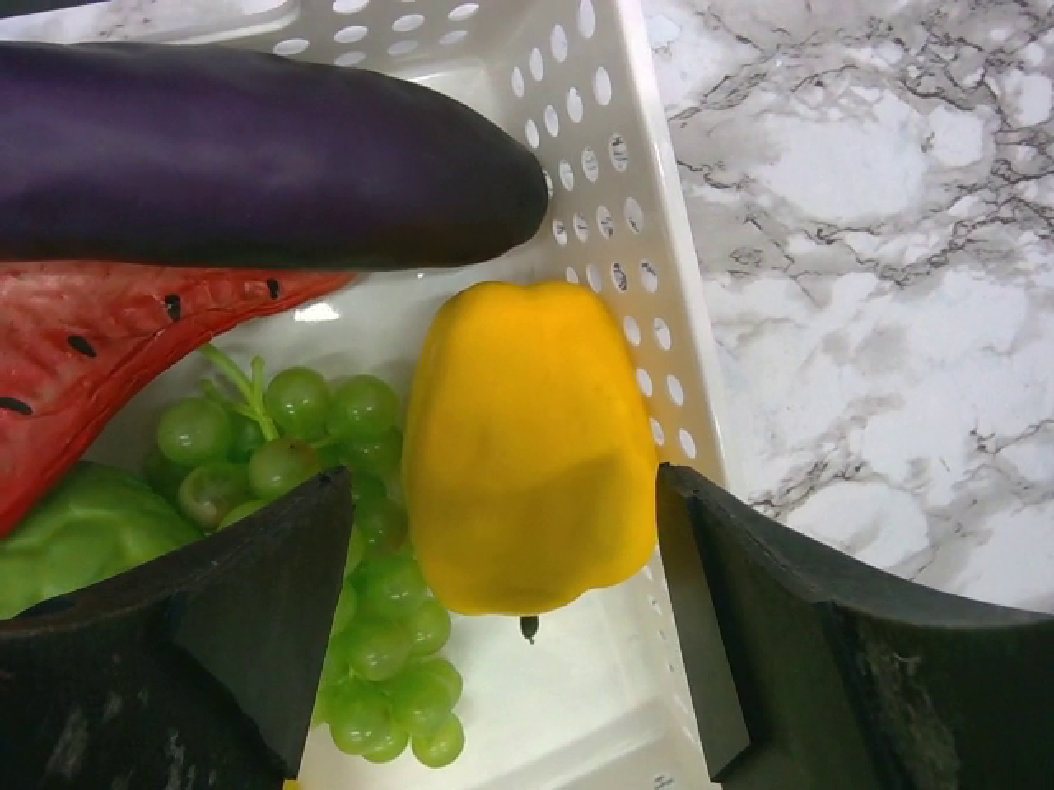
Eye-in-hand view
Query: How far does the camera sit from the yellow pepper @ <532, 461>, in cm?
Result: Approximately 15.9 cm.
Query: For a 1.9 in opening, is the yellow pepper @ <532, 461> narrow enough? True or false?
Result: False.
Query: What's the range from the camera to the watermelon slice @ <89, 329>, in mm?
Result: Somewhere near 147 mm.
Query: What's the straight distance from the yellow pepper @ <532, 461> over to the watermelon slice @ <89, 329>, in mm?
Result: ~107 mm
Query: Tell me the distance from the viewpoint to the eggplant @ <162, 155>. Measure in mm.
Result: It's roughly 118 mm from the lens.
